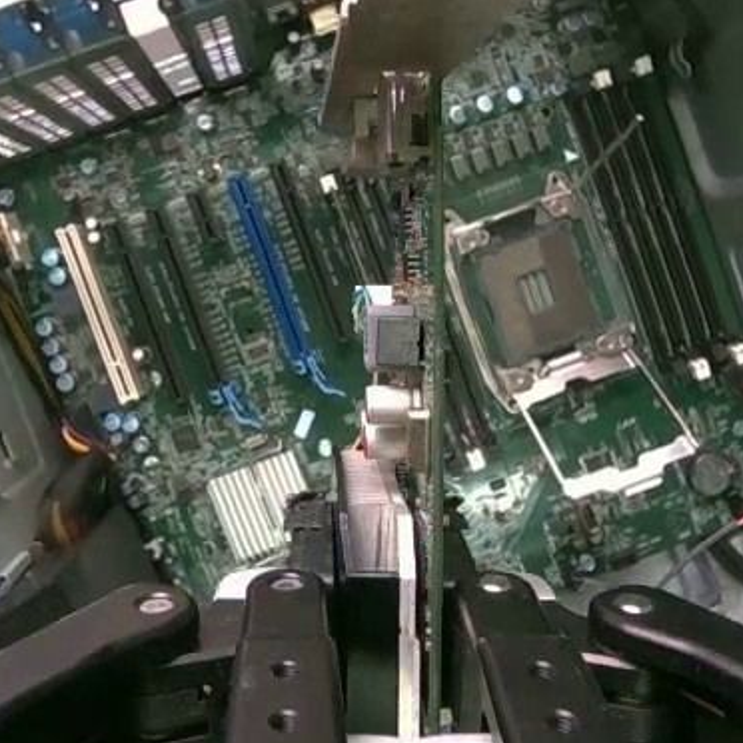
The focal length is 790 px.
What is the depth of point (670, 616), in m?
0.099
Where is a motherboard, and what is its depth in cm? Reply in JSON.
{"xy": [204, 240], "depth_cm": 37.4}
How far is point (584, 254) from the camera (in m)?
0.381
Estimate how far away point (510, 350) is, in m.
0.380
